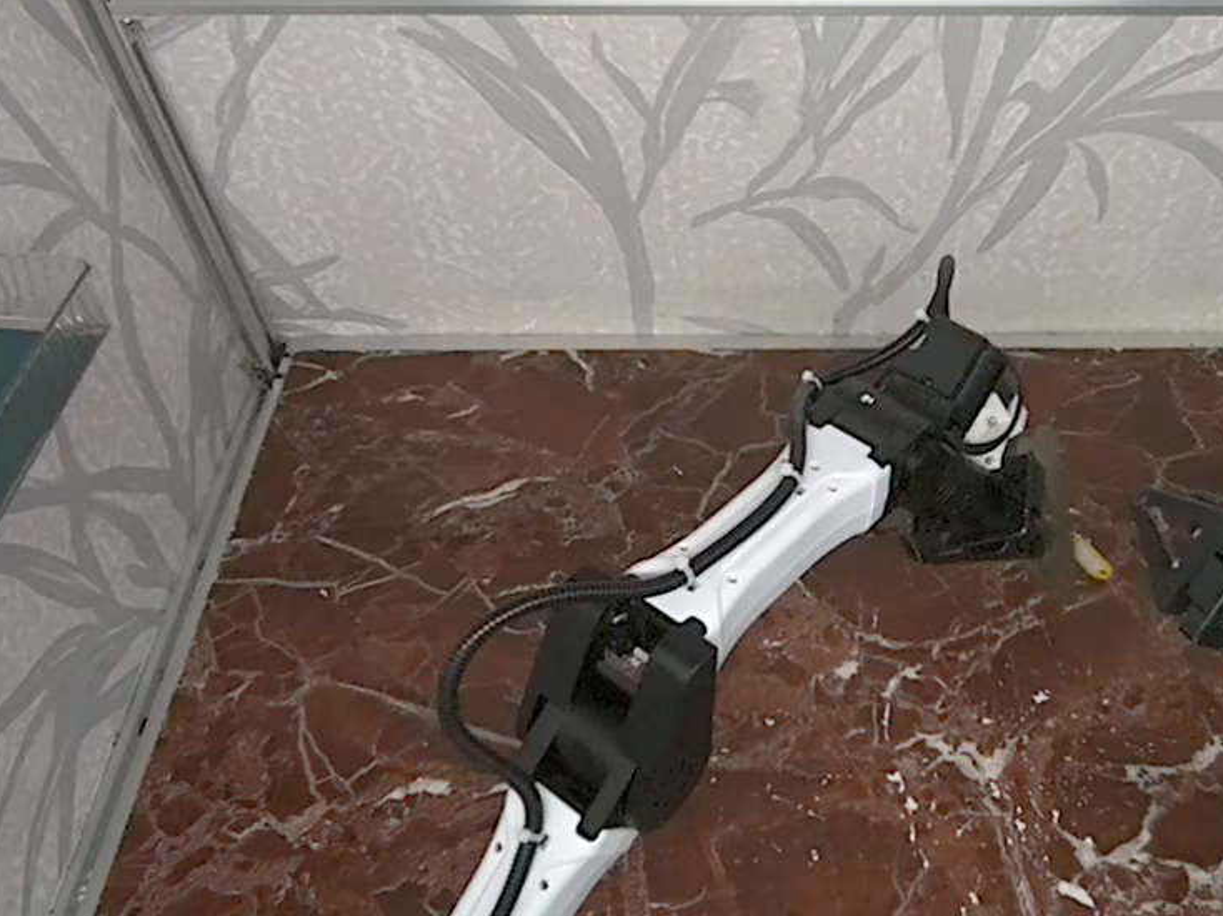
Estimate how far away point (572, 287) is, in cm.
122.6
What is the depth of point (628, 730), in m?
0.637
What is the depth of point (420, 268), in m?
1.208
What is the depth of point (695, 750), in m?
0.665
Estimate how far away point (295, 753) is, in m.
0.958
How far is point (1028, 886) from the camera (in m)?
0.895
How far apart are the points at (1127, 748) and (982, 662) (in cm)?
13.2
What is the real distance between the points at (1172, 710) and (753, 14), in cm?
66.4
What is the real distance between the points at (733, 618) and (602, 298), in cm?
63.5
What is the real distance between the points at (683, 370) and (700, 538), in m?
0.551
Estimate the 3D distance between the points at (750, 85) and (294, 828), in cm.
70.1
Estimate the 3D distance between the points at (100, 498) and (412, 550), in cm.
25.0
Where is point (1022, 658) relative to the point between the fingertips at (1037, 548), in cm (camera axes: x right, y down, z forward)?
-0.5, 9.4, 3.6
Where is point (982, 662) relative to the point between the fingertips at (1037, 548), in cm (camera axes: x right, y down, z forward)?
-3.8, 9.7, 3.7
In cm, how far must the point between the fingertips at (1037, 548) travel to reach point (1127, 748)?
17.1
